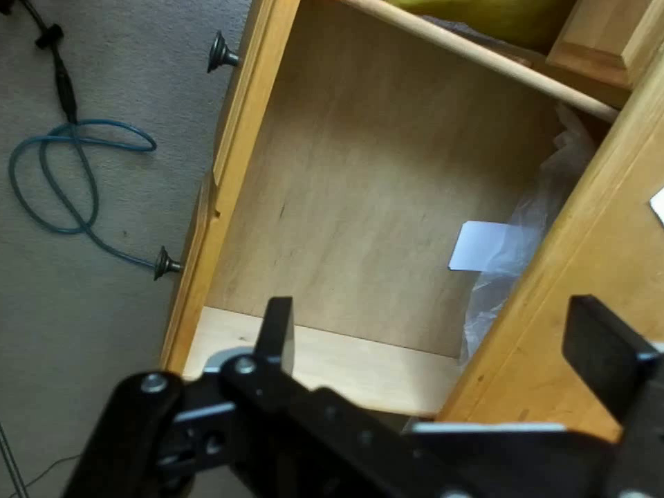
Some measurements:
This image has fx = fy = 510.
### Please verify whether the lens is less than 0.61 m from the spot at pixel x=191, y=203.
nope

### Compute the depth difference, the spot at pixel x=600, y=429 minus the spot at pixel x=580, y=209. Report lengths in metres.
The spot at pixel x=600, y=429 is 0.119 m farther back.

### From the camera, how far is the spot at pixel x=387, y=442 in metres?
0.084 m or so.

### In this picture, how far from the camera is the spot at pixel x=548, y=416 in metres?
It's 0.469 m away.

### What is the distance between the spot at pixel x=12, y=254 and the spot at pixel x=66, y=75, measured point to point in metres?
Around 0.411 m.

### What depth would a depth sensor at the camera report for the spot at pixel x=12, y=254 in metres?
1.077 m from the camera.

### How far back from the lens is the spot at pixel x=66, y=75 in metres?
Roughly 0.917 m from the viewpoint.

